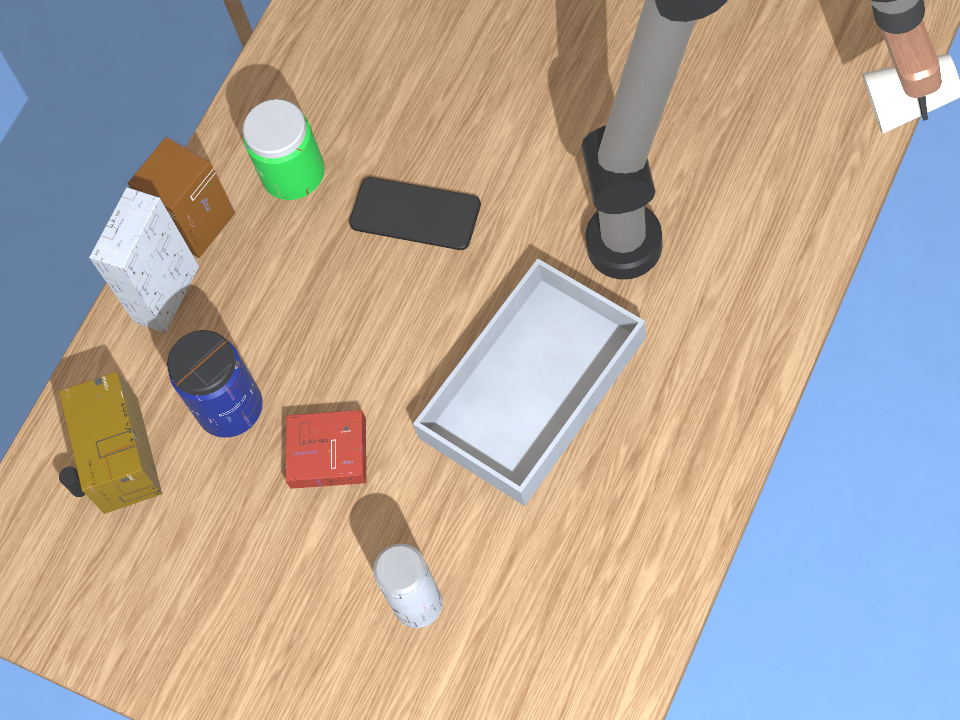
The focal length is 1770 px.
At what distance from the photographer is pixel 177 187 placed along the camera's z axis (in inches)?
78.05

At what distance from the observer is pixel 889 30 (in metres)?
1.676

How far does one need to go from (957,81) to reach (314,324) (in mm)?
753

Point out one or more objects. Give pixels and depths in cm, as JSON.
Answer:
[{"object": "phone", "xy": [415, 213], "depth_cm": 206.5}, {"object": "cylinder", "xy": [71, 481], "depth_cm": 194.3}]

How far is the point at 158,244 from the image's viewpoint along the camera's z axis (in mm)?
1959

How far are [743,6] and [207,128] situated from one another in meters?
0.665

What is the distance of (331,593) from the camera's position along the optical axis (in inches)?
74.81

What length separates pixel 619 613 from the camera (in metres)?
1.856

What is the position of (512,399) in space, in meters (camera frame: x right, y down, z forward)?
(0.036, 0.044, 1.963)

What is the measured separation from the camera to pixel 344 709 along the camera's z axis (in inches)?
72.75

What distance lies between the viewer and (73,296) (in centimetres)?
308.3

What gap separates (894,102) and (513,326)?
48.8cm

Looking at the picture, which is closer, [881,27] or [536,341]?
[881,27]

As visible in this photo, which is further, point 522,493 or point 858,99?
point 858,99

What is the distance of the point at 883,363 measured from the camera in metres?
2.863

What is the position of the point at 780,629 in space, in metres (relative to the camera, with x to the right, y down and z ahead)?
(0.459, 0.412, 2.709)

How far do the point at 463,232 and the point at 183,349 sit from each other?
36.4cm
